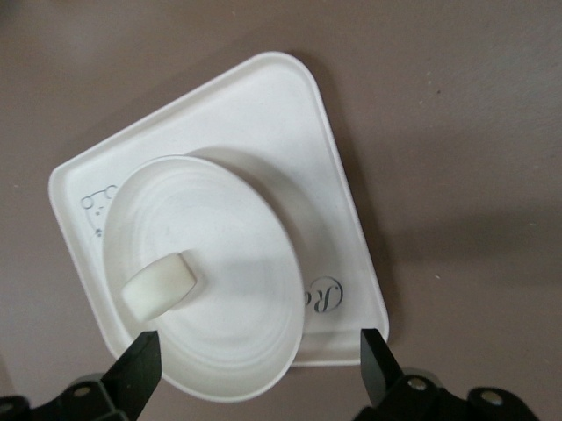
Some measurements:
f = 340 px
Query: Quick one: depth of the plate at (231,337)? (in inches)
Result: 12 in.
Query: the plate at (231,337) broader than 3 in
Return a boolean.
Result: True
